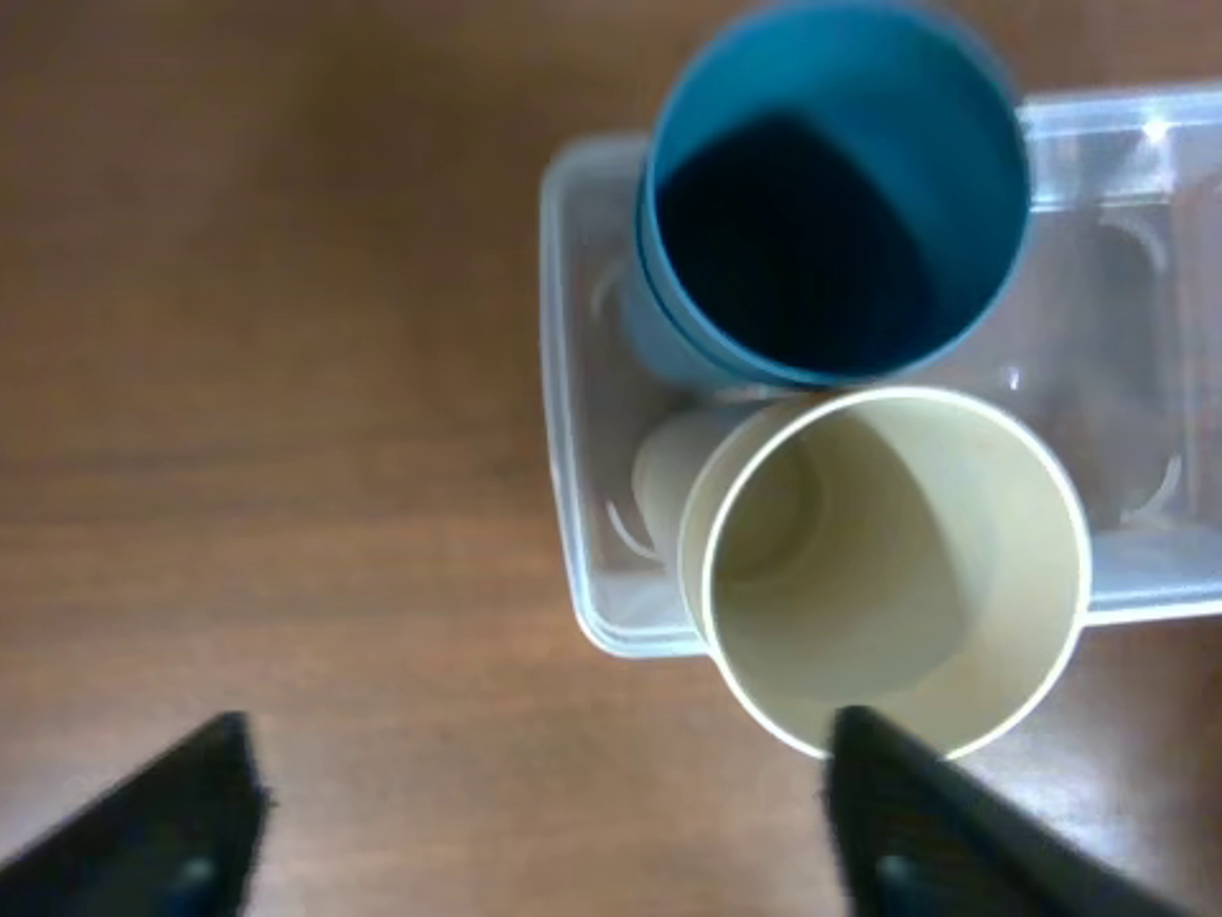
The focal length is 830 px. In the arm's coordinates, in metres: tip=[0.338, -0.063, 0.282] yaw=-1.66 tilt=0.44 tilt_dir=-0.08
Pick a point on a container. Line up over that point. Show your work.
Container: pixel (1197, 179)
Going straight down, the gripper lands at: (554, 519)
Gap right in the image ≈ 0.286 m
Gap up in the image ≈ 0.156 m
Image right, in the arm's axes = (cos(yaw), sin(yaw)) = (cos(-1.66), sin(-1.66)) = (-0.089, -0.996)
Image up, in the arm's axes = (-sin(yaw), cos(yaw)) = (0.996, -0.089)
Move = gap right · image right + gap up · image up = 0.286 · (-0.089, -0.996) + 0.156 · (0.996, -0.089) = (0.130, -0.299) m
Target = tip + move = (0.338, -0.063) + (0.130, -0.299) = (0.468, -0.362) m
Length of the move = √(0.130² + (-0.299)²) = 0.326 m
Lined up already (within 0.02 m)? 0.326 ≥ 0.02, so no
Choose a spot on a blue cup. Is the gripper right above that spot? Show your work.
Blue cup: pixel (836, 194)
Going straight down, the gripper lands at: (554, 519)
Gap right in the image ≈ 0.086 m
Gap up in the image ≈ 0.113 m
Image right, in the arm's axes = (cos(yaw), sin(yaw)) = (cos(-1.66), sin(-1.66)) = (-0.089, -0.996)
Image up, in the arm's axes = (-sin(yaw), cos(yaw)) = (0.996, -0.089)
Move = gap right · image right + gap up · image up = 0.086 · (-0.089, -0.996) + 0.113 · (0.996, -0.089) = (0.105, -0.096) m
Target = tip + move = (0.338, -0.063) + (0.105, -0.096) = (0.443, -0.159) m
Length of the move = √(0.105² + (-0.096)²) = 0.142 m
Lined up (within 0.02 m)? 0.142 ≥ 0.02, so no
